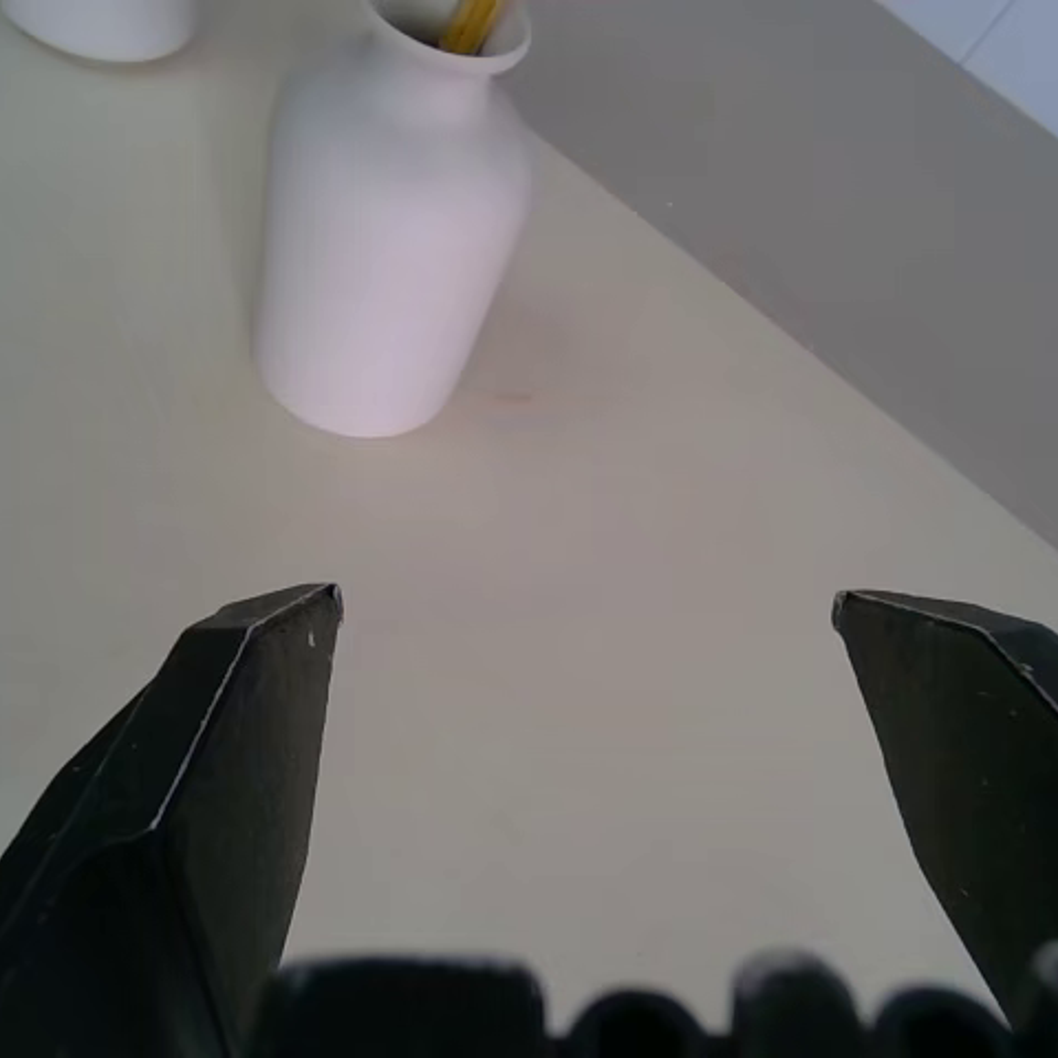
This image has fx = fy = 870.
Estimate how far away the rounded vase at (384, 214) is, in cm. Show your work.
Actual size: about 7.7 cm
Edges: (264, 206), (524, 225)
Size in the image = sqrt((524 - 264)^2 + (225 - 206)^2) = 261 px
Depth = focal length * actual size / size in the image = 870 * 7.7 / 261 = 25.7 cm
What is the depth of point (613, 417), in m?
0.370
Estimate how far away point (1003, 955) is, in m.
0.072
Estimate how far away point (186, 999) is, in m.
0.063
